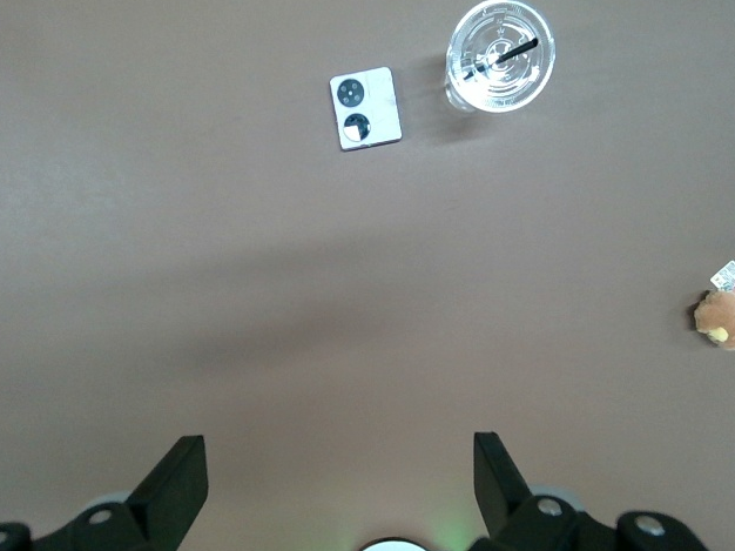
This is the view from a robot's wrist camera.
pixel [157, 281] distance to camera - 607 mm
pixel [605, 135] vs pixel [480, 49] nearer - pixel [480, 49]
estimated depth of pixel [137, 65] - 550 mm
distance from camera to pixel [584, 72] - 538 mm
pixel [314, 45] depth (from camera) - 541 mm
pixel [194, 425] camera range - 653 mm
spatial distance pixel [584, 72] to pixel [605, 135] - 80 mm
